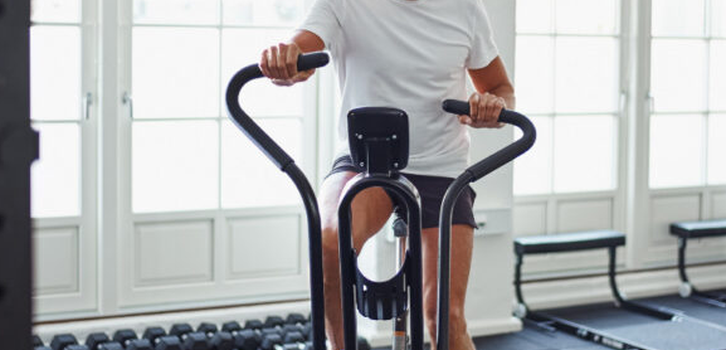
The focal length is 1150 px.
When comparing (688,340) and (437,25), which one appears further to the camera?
(688,340)

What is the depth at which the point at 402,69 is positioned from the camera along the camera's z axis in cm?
294

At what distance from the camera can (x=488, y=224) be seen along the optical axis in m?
5.15

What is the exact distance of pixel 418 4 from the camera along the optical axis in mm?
2986

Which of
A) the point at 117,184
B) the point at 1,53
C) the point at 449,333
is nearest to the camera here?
the point at 1,53

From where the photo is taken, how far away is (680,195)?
6347 mm

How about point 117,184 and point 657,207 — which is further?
point 657,207

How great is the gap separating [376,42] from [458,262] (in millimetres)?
603

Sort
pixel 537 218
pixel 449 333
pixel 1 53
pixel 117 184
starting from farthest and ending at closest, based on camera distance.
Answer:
1. pixel 537 218
2. pixel 117 184
3. pixel 449 333
4. pixel 1 53

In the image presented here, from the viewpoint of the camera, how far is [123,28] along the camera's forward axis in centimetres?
492

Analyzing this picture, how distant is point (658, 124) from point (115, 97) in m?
2.98

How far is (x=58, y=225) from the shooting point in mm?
4901

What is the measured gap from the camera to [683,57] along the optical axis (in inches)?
248

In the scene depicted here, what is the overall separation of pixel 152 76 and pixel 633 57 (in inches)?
102

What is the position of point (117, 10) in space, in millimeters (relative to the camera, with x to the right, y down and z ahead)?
(-1033, -692, 4900)

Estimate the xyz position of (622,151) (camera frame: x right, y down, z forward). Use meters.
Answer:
(1.40, -0.13, 6.13)

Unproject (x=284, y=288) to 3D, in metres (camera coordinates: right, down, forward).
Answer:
(-0.36, 0.53, 5.38)

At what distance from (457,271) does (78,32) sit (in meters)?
2.53

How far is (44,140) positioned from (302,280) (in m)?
1.35

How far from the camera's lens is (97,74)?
490 centimetres

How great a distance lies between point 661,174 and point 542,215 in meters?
0.83

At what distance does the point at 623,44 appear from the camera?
6.08 meters

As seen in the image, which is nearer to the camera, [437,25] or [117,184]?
[437,25]
